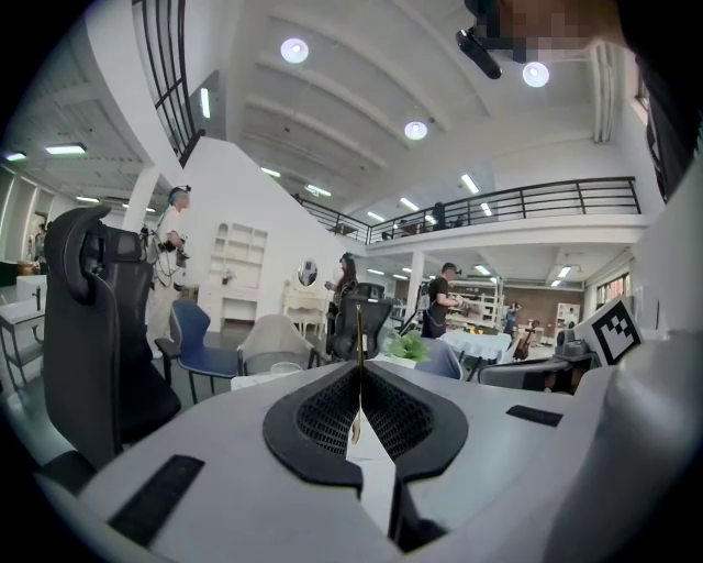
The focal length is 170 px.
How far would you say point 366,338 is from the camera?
1544 millimetres

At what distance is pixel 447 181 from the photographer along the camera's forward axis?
490.8 centimetres

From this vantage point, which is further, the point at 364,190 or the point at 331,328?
the point at 364,190

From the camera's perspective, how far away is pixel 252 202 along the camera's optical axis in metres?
2.696

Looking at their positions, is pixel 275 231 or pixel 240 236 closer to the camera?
pixel 240 236

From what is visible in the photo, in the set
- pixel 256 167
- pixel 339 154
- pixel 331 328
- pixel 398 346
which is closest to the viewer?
pixel 398 346

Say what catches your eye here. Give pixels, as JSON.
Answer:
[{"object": "thin gold spoon", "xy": [359, 329]}, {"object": "clear cup", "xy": [282, 371]}]

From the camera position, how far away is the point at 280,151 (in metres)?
4.998

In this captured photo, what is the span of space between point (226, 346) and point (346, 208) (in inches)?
288.30

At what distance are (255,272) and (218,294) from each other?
0.785m

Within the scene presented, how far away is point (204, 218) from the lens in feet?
7.263

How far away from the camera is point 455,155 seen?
11.978ft

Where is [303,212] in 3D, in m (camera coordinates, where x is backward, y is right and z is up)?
(-3.363, -1.102, 1.473)

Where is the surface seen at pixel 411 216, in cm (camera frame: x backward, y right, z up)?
(-481.4, 175.8, 200.9)

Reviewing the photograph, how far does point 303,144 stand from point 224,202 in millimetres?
4193

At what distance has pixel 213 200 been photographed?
7.469ft

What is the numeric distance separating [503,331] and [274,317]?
6607mm

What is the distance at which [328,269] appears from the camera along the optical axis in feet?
12.377
